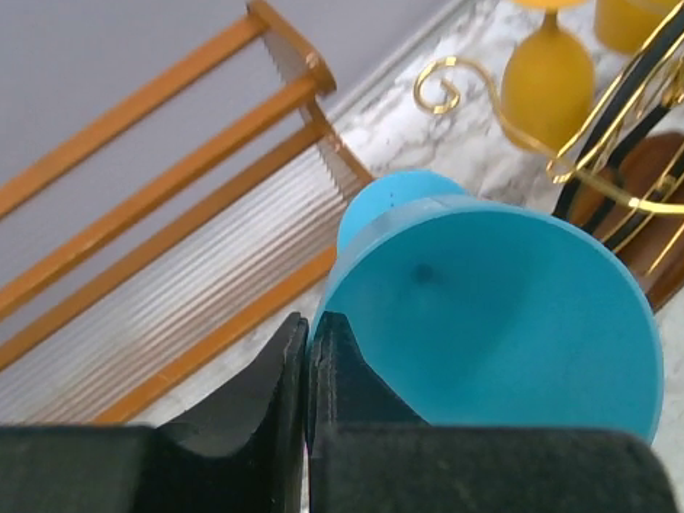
Of the spot at 326,396 and the spot at 151,6, the one farther from the camera is the spot at 151,6.
Of the spot at 182,93 and the spot at 469,411, the one farther from the camera is the spot at 182,93.
Of the spot at 642,398 and the spot at 418,237, the one farther from the camera is the spot at 418,237.
Measured in 3D, the distance from the spot at 418,237 to the spot at 469,411 is 5 cm.
The spot at 246,237 sits 70 cm from the camera.
